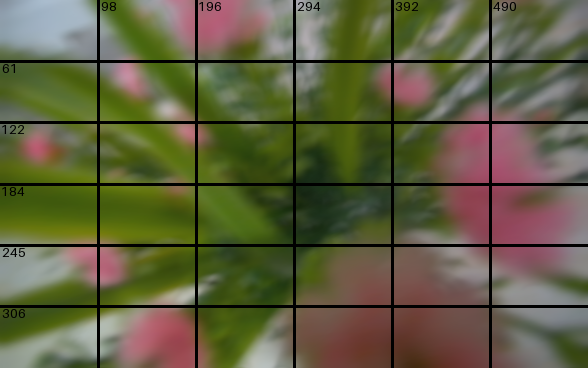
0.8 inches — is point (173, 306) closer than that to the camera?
No.
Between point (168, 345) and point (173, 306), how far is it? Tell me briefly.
Roughly 0.9 inches in a straight line.
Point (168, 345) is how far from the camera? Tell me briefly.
It's roughly 2.3 inches from the lens.
